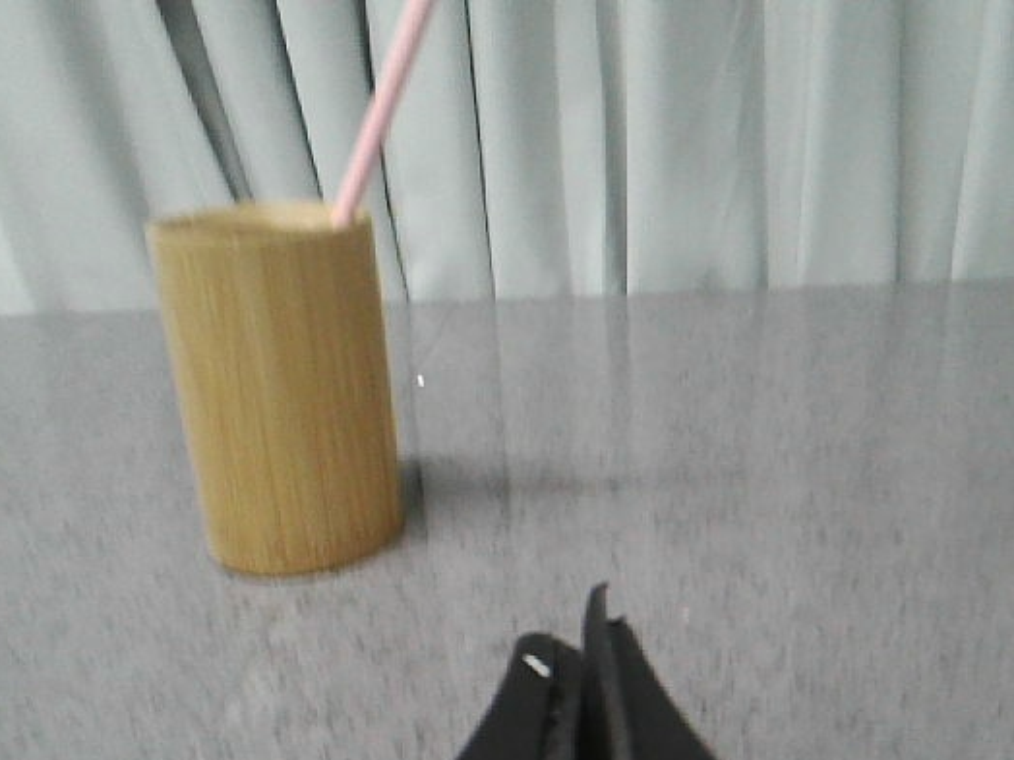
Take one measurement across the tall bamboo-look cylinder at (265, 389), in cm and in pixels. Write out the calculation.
True size ≈ 7.6 cm
Opposite edges: (181, 404), (385, 368)
Size in pixels = sqrt((385 - 181)^2 + (404 - 368)^2) = 207 px
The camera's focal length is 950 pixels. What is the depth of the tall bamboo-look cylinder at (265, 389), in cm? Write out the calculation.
Depth = focal length * true size / size in pixels = 950 * 7.6 / 207 = 34.9 cm
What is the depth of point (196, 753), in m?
0.284
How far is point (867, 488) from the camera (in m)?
0.424
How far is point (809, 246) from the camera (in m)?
0.753
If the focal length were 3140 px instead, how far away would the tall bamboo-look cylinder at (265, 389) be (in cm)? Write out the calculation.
Depth = focal length * true size / size in pixels = 3140 * 7.6 / 207 = 115.3 cm
